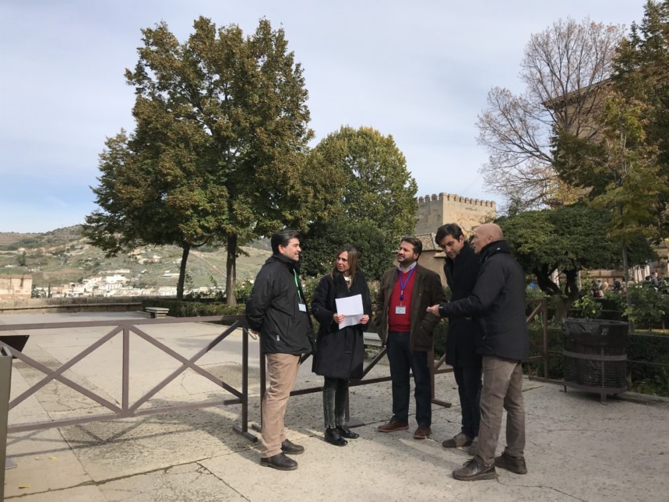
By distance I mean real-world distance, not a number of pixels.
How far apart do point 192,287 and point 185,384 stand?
21127mm

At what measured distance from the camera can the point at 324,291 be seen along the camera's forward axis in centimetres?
452

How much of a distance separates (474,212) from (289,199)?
44.0 meters

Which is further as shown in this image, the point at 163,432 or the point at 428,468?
the point at 163,432

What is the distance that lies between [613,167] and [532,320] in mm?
3219

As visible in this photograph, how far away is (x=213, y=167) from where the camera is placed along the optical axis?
20.3 meters

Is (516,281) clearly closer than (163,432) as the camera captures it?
Yes

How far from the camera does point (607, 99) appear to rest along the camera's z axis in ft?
28.5

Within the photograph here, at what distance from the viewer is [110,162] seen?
2422 centimetres

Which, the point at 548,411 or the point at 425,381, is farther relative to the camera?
the point at 548,411

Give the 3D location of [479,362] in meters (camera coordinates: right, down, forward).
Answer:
(1.25, 0.97, 4.21)

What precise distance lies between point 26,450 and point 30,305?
23513 mm

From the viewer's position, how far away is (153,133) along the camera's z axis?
20125mm

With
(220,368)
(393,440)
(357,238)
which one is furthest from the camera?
(357,238)

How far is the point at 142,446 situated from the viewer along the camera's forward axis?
442cm

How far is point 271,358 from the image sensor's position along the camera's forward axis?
399cm

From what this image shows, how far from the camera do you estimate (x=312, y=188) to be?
21594 mm

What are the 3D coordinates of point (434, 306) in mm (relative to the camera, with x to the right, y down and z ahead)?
(822, 462, 4012)

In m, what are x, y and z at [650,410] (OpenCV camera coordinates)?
(3.55, 1.80, 5.48)

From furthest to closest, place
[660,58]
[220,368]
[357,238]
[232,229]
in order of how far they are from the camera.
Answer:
[357,238] > [232,229] > [660,58] > [220,368]

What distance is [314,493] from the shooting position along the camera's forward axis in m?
3.38

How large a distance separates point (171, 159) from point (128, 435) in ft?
53.1

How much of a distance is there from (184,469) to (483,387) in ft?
7.92
